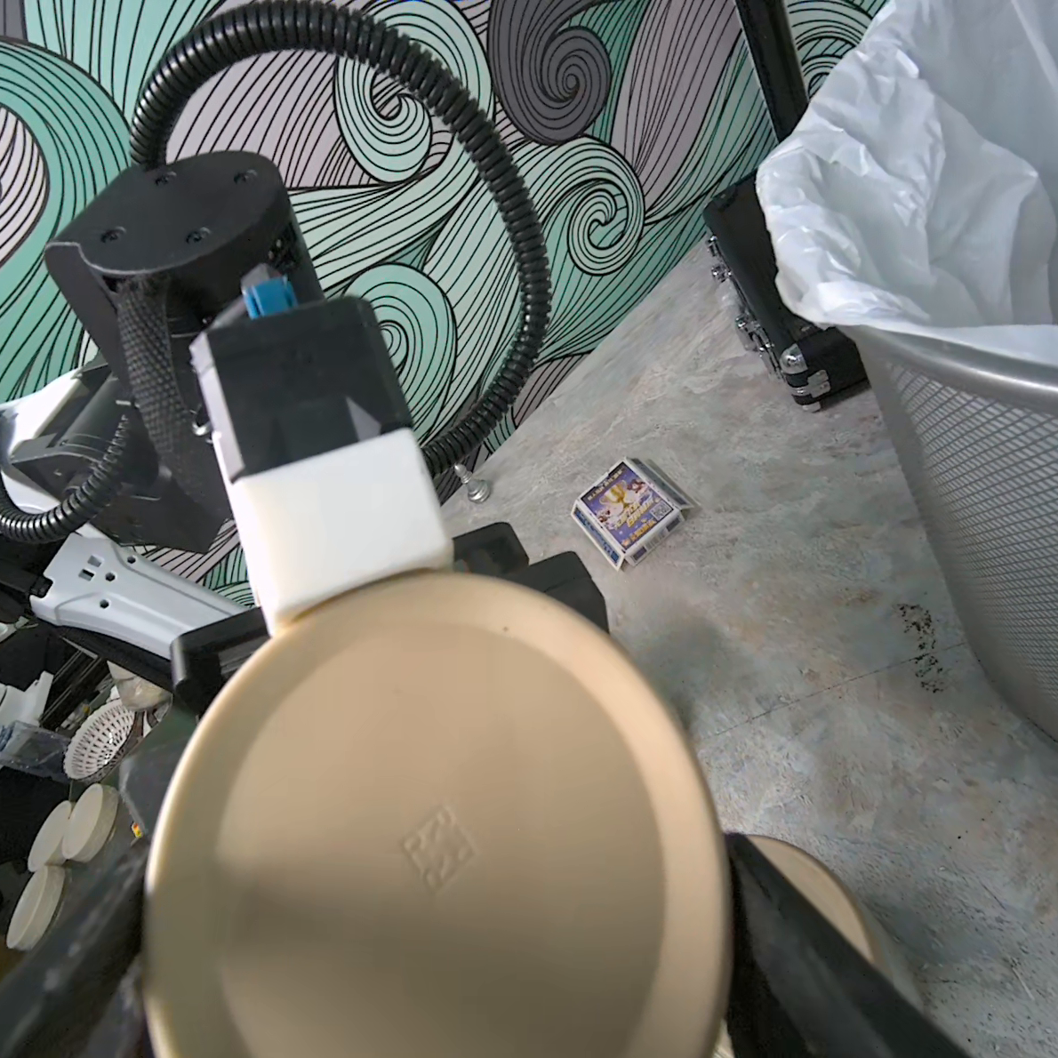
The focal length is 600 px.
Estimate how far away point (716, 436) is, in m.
0.554
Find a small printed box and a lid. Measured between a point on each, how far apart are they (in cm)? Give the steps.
Small printed box: at (634, 505), depth ~ 55.2 cm
Lid: at (438, 872), depth ~ 7.9 cm
Offset in the image plane ~ 18.6 cm
Depth offset = 55.2 - 7.9 = 47.3 cm
Total distance = sqrt(offset in the image plane**2 + depth offset**2) = sqrt(18.6**2 + 47.3**2) = 50.8 cm
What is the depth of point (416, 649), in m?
0.086
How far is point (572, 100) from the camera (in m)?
0.675
